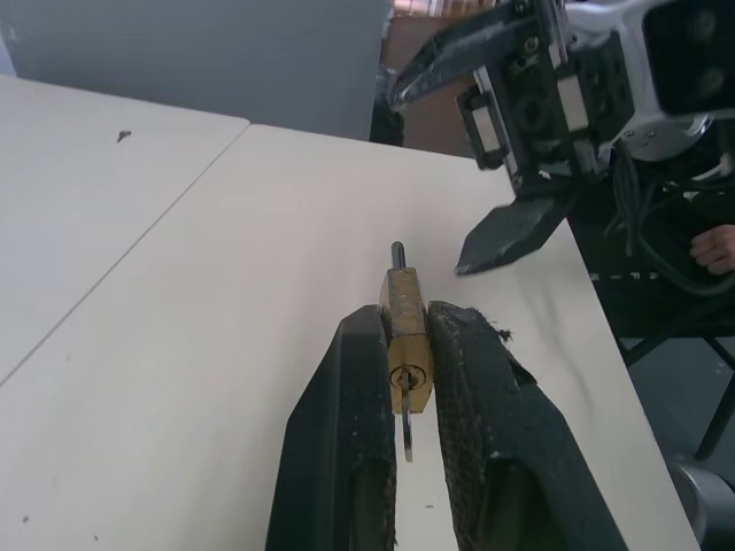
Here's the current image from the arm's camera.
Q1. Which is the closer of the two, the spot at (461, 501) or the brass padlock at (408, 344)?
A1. the spot at (461, 501)

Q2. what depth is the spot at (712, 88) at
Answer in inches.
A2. 5.8 in

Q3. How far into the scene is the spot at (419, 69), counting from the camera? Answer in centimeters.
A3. 15.2 cm

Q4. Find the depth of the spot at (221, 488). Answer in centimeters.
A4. 21.2 cm

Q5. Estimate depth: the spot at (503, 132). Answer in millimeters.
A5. 180 mm

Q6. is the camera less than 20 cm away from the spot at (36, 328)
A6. no

